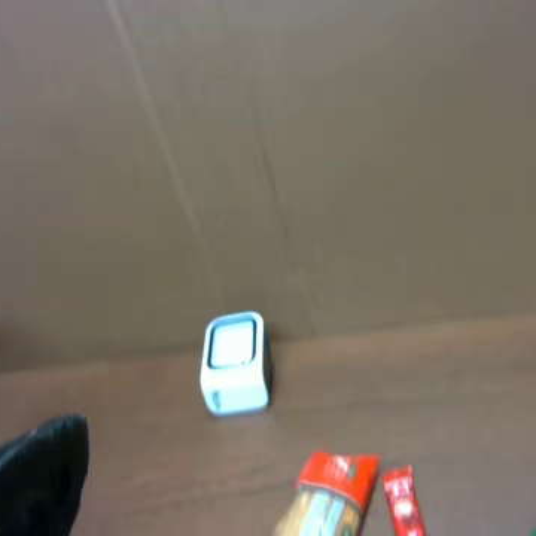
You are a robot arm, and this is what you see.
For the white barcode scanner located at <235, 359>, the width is 98 millimeters.
